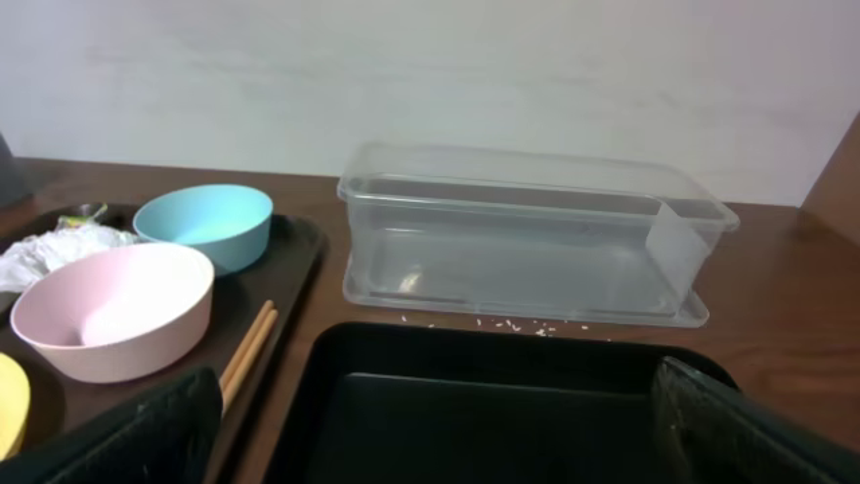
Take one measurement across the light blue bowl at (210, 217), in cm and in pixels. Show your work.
Actual span ≈ 11.5 cm
Edge pixels: (162, 194), (266, 246)
Span in pixels = √((266 − 162)² + (246 − 194)²) = 116 px
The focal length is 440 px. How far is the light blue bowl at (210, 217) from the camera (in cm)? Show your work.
Depth = focal length × actual span / span in pixels = 440 × 11.5 / 116 = 43.6 cm
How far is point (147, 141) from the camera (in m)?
0.604
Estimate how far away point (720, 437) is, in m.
0.067
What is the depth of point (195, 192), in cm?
43.8
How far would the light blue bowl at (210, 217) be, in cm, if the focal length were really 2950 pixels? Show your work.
Depth = focal length × actual span / span in pixels = 2950 × 11.5 / 116 = 292.5 cm
